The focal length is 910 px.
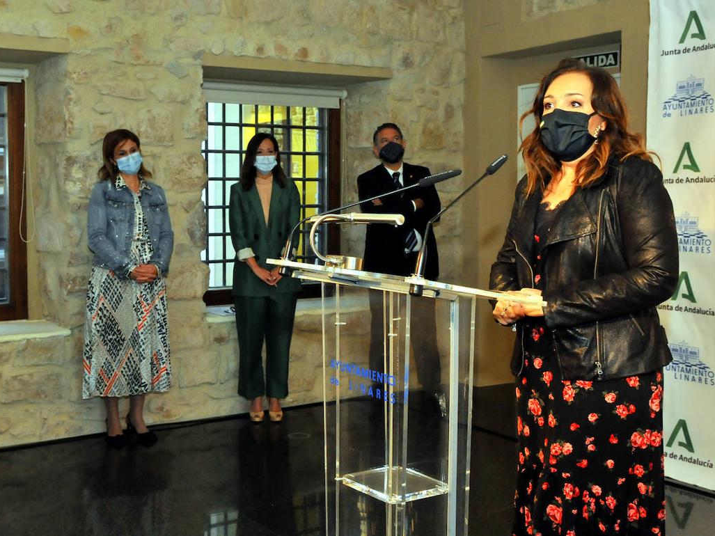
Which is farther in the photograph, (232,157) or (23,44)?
(232,157)

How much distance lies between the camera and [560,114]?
2249 millimetres

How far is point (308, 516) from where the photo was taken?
381 cm

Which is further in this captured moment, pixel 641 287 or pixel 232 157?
pixel 232 157

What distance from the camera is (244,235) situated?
5346mm

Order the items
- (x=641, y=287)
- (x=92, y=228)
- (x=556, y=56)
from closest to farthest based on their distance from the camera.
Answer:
(x=641, y=287) → (x=92, y=228) → (x=556, y=56)

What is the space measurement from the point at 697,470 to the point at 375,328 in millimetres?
2415

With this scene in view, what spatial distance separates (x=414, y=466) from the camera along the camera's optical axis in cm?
249

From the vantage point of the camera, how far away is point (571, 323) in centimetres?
214

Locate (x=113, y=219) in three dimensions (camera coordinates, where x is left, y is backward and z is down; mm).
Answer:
(1304, -4855, -258)

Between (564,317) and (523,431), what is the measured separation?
401mm

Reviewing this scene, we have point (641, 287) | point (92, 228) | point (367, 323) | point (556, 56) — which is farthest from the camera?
point (556, 56)

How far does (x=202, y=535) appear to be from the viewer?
3.59 meters

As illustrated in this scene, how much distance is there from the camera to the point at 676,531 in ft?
11.9

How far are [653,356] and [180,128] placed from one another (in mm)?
3771

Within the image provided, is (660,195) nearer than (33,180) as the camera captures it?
Yes

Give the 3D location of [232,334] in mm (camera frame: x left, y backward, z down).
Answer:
(766, -5582, 409)

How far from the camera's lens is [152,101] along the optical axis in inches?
207

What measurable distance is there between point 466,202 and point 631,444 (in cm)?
434

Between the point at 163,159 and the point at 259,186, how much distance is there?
1.89 feet

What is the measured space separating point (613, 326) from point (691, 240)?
2252 mm

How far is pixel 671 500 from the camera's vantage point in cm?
405

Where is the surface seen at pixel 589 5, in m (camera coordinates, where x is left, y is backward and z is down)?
(-1.37, -5.34, -1.55)
